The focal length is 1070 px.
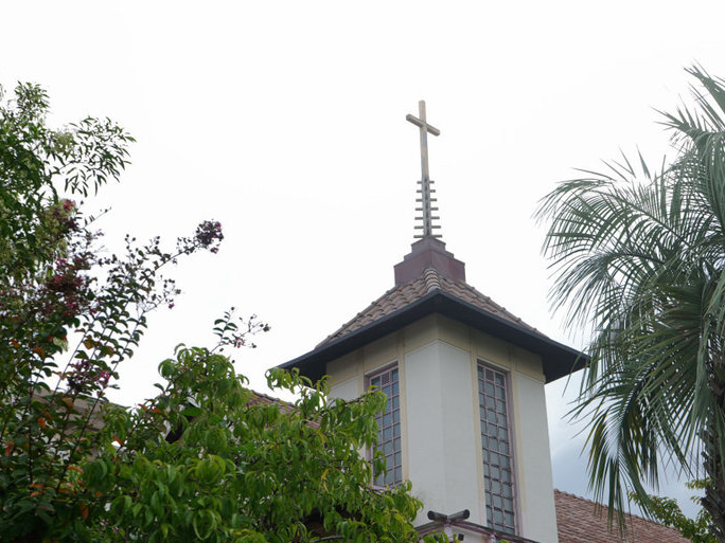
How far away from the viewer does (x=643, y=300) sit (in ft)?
36.8

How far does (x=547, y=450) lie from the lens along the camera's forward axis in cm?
1745

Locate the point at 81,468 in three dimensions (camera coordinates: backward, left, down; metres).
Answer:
(-7.66, 1.97, 1.39)

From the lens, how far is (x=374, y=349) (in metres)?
17.7

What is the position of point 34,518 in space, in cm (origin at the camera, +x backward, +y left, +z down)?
(-689, 206, 156)

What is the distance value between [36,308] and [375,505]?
3.67 meters

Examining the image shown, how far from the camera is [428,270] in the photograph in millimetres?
18559

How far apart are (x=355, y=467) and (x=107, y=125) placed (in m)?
4.43

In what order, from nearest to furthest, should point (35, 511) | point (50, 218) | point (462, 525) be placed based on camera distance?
point (35, 511), point (50, 218), point (462, 525)

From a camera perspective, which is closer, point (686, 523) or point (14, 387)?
point (14, 387)

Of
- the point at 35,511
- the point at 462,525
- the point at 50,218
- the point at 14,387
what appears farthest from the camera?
the point at 462,525

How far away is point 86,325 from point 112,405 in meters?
2.17

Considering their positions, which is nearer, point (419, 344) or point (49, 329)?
point (49, 329)

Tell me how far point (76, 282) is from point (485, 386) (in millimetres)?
10834

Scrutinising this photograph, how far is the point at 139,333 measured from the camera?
808 cm

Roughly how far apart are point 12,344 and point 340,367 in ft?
35.4

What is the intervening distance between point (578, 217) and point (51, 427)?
6687 millimetres

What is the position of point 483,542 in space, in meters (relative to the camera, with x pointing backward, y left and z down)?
(-15.38, -1.75, 3.92)

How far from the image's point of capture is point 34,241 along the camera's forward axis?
9.86 metres

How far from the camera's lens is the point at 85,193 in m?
11.1

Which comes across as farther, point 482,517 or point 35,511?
point 482,517

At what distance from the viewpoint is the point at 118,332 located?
7.92m

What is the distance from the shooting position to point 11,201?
32.0 feet
